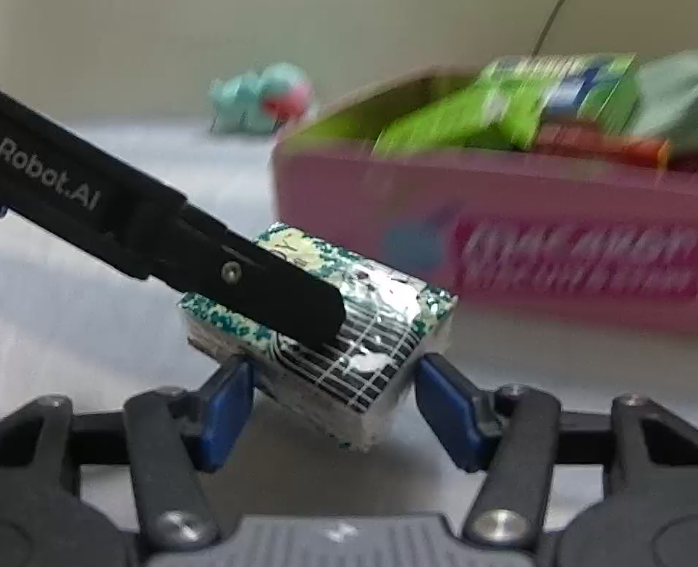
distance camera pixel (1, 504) 5.4 cm
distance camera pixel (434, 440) 18.6 cm
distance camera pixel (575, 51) 47.0 cm
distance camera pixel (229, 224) 35.4 cm
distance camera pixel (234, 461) 18.4 cm
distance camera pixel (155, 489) 6.6 cm
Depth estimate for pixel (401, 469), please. 17.6 cm
